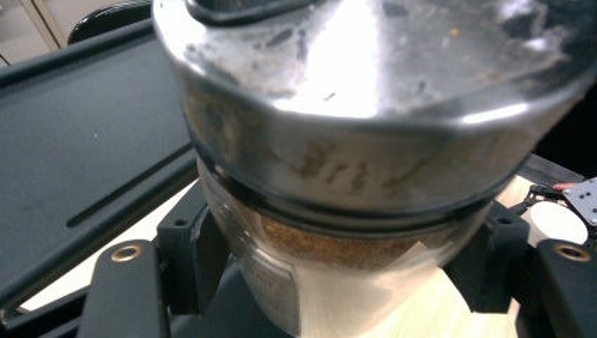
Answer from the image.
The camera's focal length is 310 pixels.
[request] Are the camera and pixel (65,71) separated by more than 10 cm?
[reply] yes
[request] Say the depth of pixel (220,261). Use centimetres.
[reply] approx. 8.6 cm
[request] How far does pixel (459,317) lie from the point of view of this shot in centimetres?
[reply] approx. 38.5 cm
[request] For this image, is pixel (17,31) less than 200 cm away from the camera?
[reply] yes
